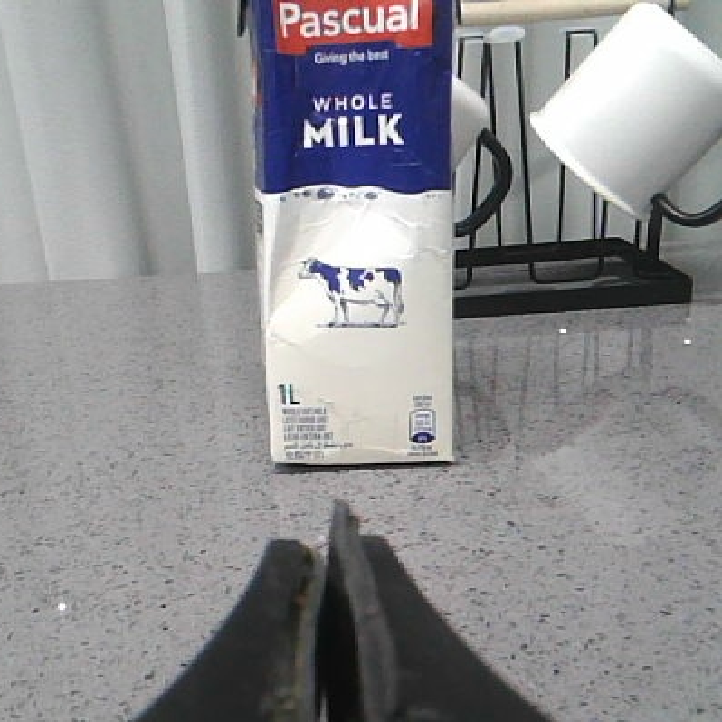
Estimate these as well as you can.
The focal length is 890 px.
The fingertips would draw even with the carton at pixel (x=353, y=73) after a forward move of 0.230 m.
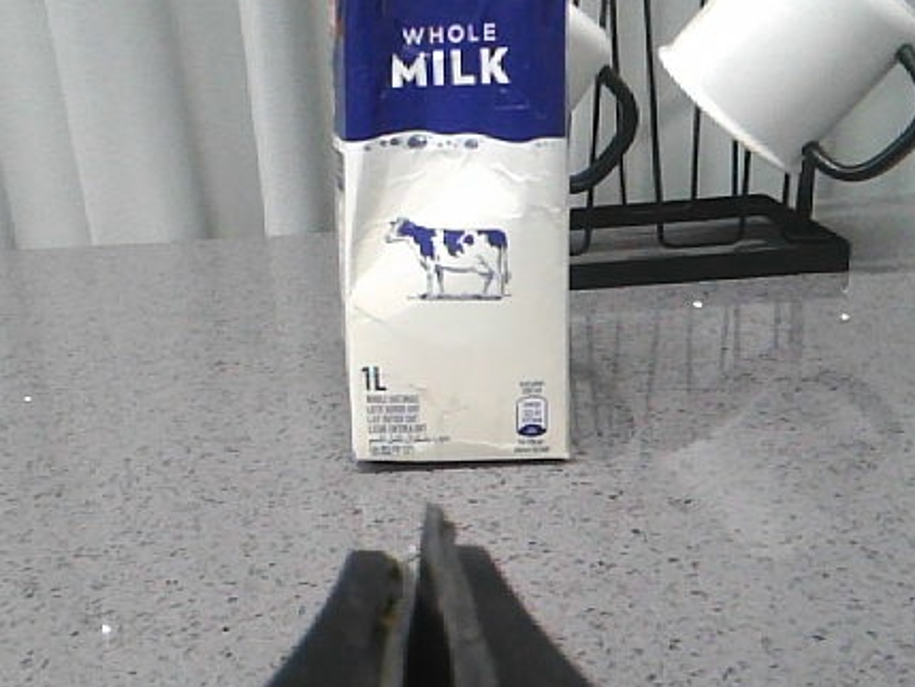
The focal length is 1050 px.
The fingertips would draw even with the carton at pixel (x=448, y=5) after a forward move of 0.230 m.
